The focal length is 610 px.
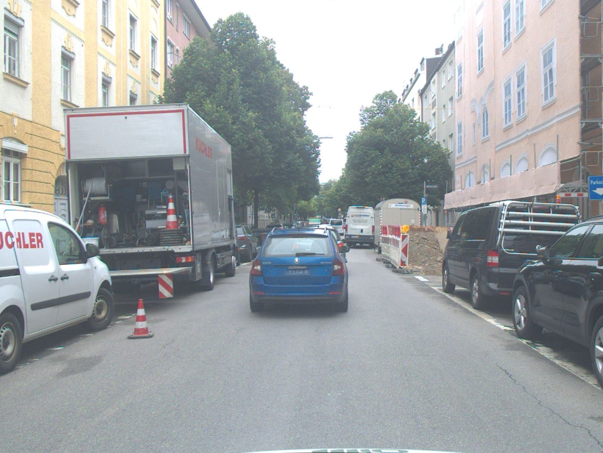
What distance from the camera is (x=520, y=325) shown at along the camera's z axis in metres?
8.27

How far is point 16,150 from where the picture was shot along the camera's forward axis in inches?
763

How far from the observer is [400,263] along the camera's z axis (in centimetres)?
2055

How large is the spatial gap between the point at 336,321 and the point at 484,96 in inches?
983

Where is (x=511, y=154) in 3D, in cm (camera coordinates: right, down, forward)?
(944, -309, 2691)

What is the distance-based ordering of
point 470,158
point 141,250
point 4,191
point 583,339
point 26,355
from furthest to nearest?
point 470,158 > point 4,191 > point 141,250 > point 26,355 > point 583,339

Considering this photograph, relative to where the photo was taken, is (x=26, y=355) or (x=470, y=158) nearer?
(x=26, y=355)

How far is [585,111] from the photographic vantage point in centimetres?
2292

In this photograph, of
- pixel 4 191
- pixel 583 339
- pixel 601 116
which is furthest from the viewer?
pixel 601 116

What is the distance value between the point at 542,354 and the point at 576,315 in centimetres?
84

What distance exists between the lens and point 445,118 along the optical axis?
4958cm

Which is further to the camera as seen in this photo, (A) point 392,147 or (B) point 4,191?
(A) point 392,147

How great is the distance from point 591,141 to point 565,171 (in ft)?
9.16

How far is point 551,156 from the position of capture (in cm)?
2215

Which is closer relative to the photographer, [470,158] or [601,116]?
[601,116]

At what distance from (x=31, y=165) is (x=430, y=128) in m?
35.3

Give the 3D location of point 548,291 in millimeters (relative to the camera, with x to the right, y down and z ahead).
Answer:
(3092, 779, 7488)

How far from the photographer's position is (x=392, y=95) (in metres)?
48.5

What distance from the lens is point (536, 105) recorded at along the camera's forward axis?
23.7 meters

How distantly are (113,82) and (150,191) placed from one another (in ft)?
48.6

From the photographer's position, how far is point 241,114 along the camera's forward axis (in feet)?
96.9

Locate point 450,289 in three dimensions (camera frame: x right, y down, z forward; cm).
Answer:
(357, 145, 1445)

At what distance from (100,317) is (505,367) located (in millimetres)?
5898
